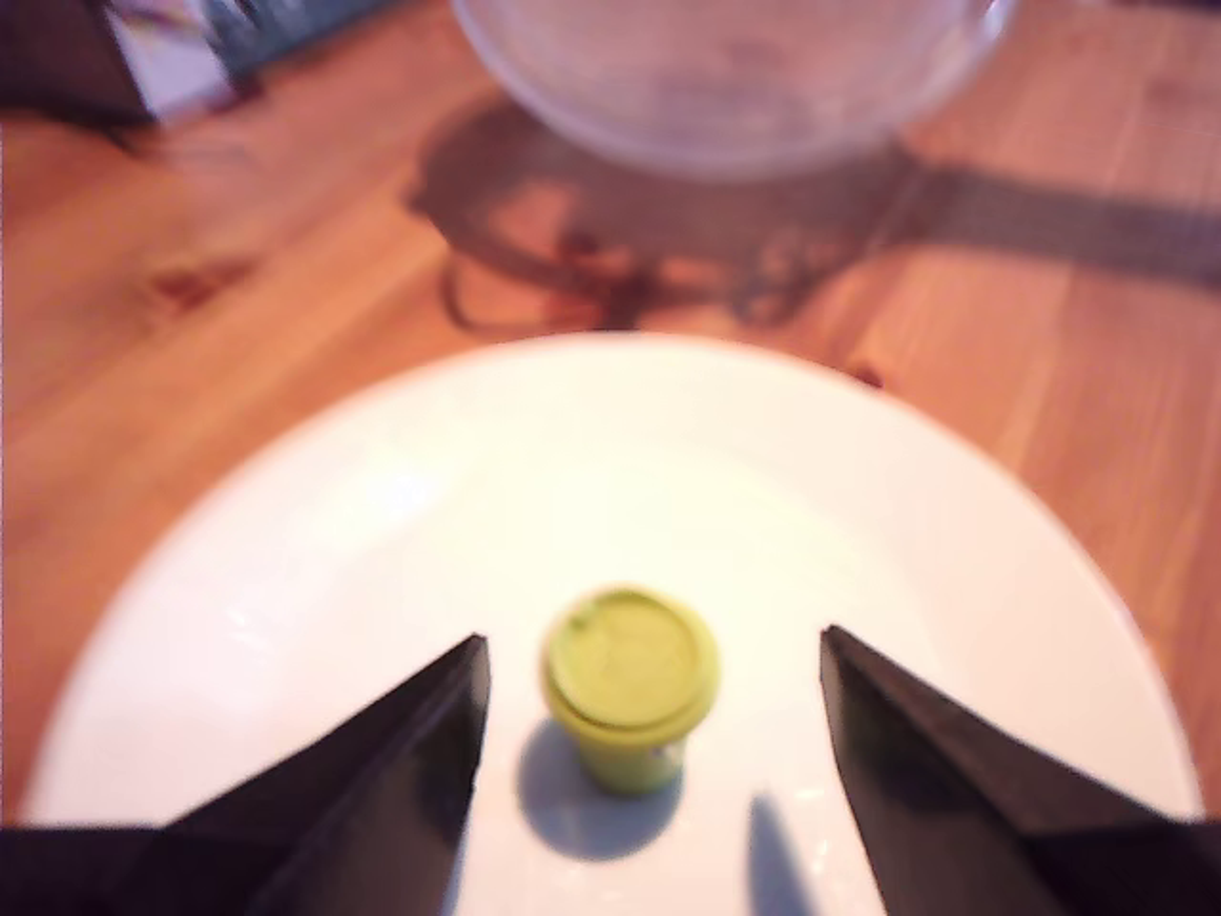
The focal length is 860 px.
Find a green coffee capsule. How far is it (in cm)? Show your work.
Location: (628, 684)
Endpoints: (544, 643), (698, 724)
Apparent span = sqrt((698 - 544)^2 + (724 - 643)^2) = 174 px
Real span ≈ 2.8 cm
Depth = focal length * real span / apparent span = 860 * 2.8 / 174 = 13.8 cm
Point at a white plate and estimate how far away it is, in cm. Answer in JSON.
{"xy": [382, 518], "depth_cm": 20.0}
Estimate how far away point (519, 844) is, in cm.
15.3
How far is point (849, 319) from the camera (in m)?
0.27
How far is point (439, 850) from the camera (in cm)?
10.7
